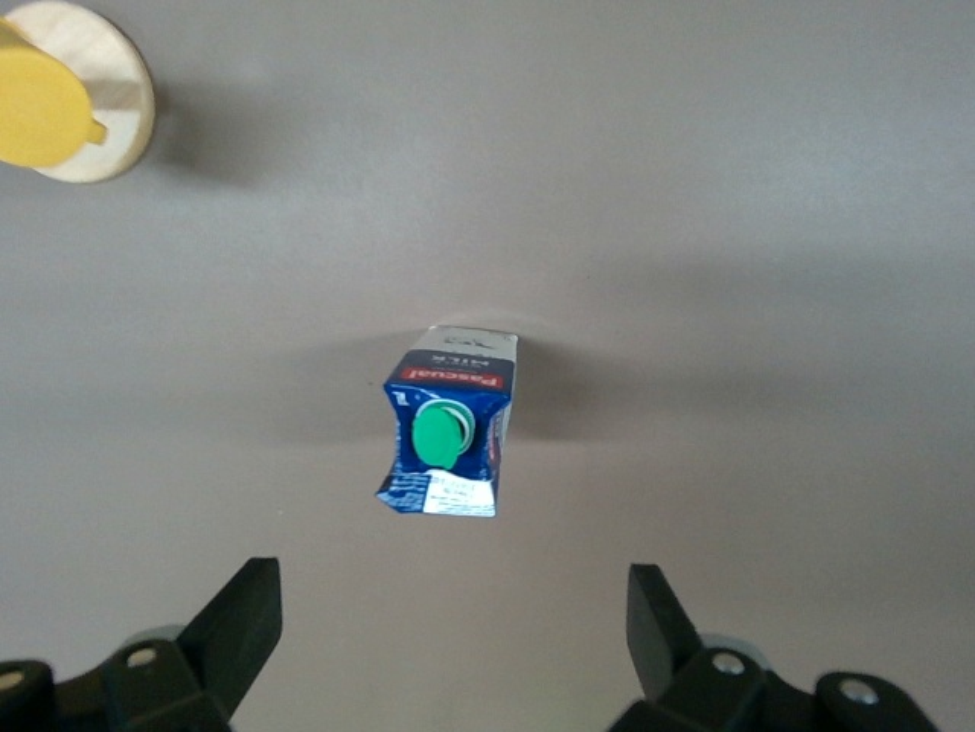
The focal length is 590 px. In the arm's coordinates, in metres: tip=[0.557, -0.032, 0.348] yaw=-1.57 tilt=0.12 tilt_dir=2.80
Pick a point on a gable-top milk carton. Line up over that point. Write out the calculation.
Gable-top milk carton: pixel (445, 426)
Going straight down, the gripper lands at: (484, 429)
Gap right in the image ≈ -0.020 m
Gap up in the image ≈ 0.005 m
Image right, in the arm's axes = (cos(yaw), sin(yaw)) = (cos(-1.57), sin(-1.57)) = (0.001, -1.000)
Image up, in the arm's axes = (-sin(yaw), cos(yaw)) = (1.000, 0.001)
Move = gap right × image right + gap up × image up = -0.020 × (0.001, -1.000) + 0.005 × (1.000, 0.001) = (0.005, 0.020) m
Target = tip + move = (0.557, -0.032) + (0.005, 0.020) = (0.562, -0.012) m
Length of the move = √(0.005² + 0.020²) = 0.021 m
Lined up to begin with (within 0.02 m)? 0.021 ≥ 0.02, so no
